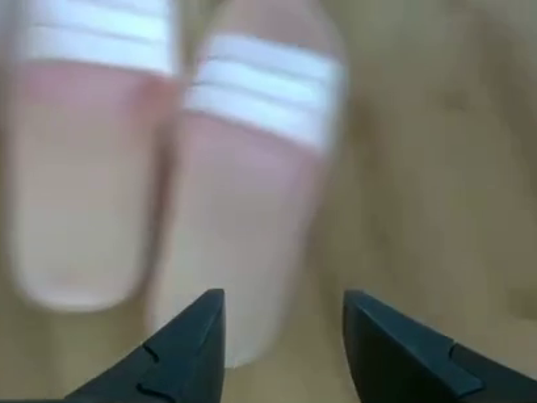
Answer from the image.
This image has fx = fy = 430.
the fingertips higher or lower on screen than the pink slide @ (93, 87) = lower
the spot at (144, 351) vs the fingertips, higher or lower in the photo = lower
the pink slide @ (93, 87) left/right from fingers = left 4.1 inches
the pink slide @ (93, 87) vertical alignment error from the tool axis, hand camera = up 2.0 inches
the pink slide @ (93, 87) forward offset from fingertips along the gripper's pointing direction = 6.5 inches
